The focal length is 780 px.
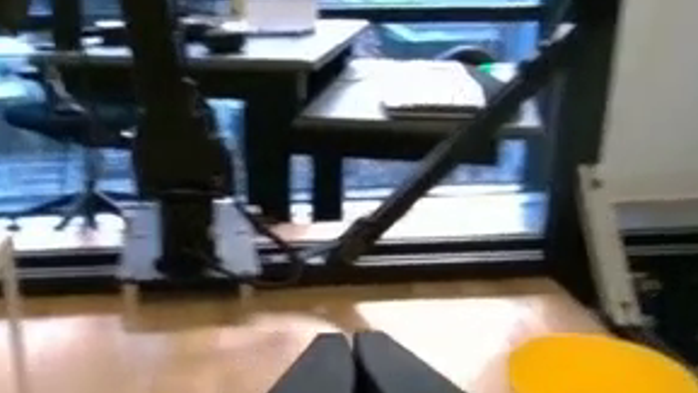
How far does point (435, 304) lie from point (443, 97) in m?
0.571

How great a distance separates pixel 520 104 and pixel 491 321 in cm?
19.7

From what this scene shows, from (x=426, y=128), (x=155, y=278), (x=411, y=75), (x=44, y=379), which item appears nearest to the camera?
(x=44, y=379)

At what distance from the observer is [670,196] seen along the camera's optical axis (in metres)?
3.300

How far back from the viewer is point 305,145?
1182 mm

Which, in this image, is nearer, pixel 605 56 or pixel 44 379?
pixel 44 379

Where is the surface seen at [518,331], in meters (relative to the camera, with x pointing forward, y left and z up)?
(0.672, -0.140, -0.115)

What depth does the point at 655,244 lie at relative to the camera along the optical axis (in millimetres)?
820

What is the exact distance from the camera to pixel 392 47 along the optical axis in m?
3.431

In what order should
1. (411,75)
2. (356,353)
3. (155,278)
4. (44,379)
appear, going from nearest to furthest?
(356,353), (44,379), (155,278), (411,75)

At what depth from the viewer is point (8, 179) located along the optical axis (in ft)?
9.838

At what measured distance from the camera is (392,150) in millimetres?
1148

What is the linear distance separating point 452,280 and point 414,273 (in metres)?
0.038

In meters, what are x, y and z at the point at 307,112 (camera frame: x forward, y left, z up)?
(1.194, 0.065, 0.127)

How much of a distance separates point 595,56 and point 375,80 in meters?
0.726

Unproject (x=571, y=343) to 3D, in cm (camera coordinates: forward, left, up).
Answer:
(55.2, -15.1, -10.2)

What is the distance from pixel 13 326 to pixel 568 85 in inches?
20.25

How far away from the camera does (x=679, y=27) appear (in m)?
3.075

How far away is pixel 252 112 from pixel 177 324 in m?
0.565

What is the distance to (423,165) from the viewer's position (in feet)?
2.447

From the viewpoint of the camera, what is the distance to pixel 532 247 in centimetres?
80.7

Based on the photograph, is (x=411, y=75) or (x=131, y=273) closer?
(x=131, y=273)
